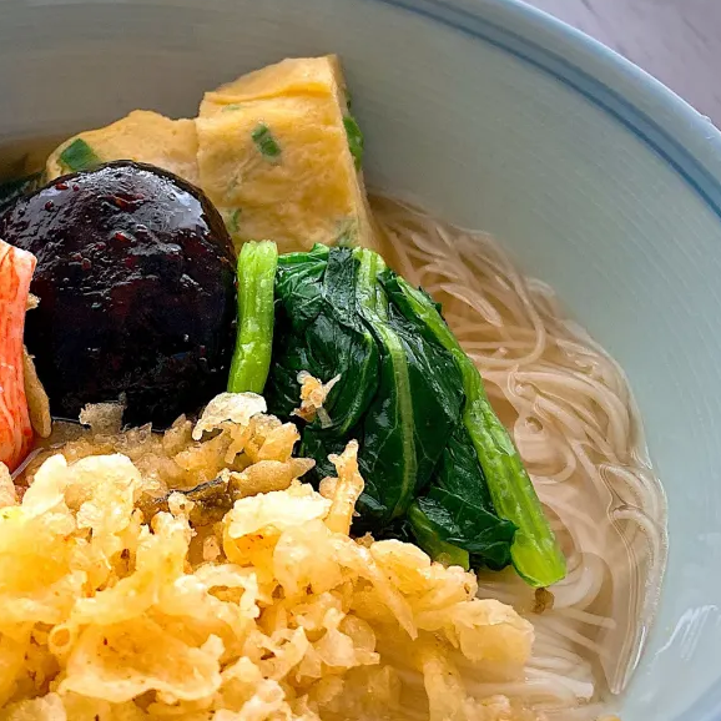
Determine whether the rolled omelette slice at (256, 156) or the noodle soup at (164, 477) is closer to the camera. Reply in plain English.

That's the noodle soup.

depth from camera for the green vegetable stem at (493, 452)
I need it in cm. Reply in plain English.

It's 24.0 cm away.

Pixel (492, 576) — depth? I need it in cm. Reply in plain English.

Close to 23.7 cm.

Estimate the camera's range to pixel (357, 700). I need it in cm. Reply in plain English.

It's roughly 20.4 cm from the lens.

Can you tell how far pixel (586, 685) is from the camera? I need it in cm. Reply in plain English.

22.3 cm or so.

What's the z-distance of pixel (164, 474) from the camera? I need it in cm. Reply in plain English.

About 22.5 cm from the camera.

